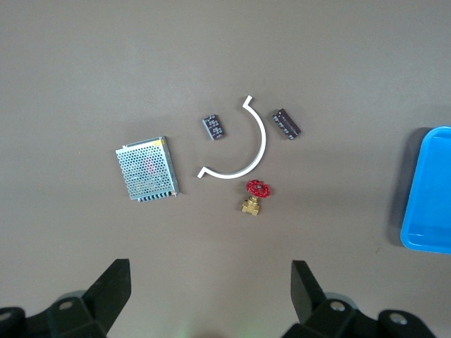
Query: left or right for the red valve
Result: Right
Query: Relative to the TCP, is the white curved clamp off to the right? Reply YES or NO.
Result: YES
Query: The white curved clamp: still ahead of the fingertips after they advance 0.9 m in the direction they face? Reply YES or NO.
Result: NO
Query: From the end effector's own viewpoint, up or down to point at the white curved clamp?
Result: Up
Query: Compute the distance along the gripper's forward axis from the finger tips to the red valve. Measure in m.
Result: 0.405 m
